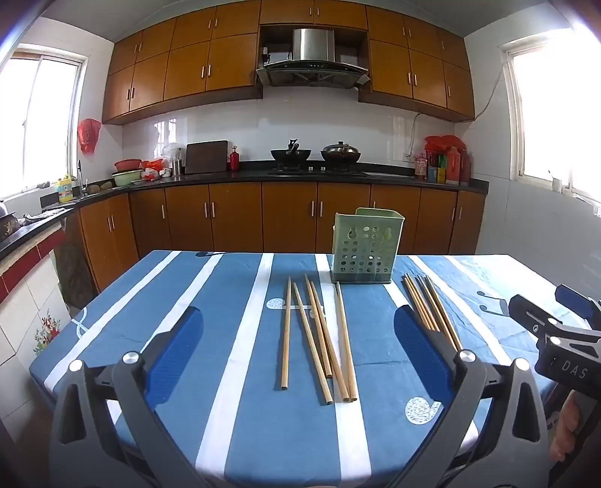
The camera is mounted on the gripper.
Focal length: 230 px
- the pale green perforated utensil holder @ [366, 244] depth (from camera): 1.4 feet
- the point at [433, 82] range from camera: 4.4 feet
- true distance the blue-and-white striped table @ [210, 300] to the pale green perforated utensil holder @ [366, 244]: 1.0 feet
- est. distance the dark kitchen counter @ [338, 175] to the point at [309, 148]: 1.8 feet
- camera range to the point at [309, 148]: 6.2 feet
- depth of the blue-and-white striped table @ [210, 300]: 1.2 feet
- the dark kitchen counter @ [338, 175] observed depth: 5.0 feet
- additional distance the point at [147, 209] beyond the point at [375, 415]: 4.3 feet
